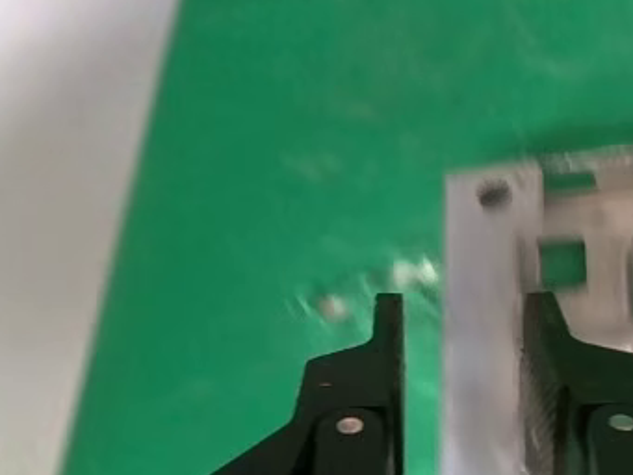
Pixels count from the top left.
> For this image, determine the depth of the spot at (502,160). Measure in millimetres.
Around 217 millimetres.
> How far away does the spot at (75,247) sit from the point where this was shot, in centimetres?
Depth: 45.1 centimetres.
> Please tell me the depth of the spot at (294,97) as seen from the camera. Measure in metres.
Its depth is about 0.263 metres.
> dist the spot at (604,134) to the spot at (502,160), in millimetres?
I get 28 millimetres.
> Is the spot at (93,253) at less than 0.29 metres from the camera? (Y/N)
N
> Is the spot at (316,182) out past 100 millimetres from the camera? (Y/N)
Y
